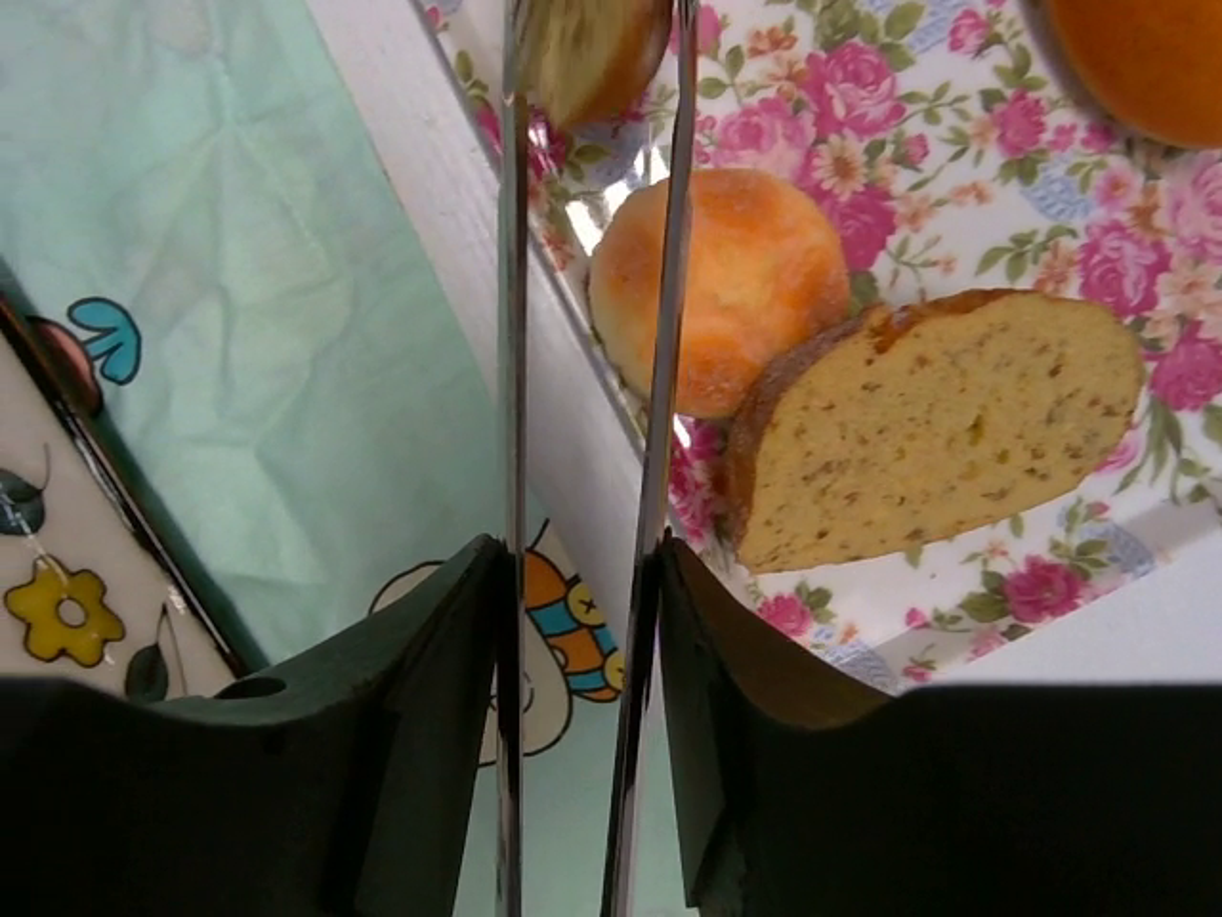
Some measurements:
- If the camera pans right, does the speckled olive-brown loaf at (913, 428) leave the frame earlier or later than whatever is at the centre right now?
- Later
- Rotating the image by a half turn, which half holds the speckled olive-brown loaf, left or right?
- Left
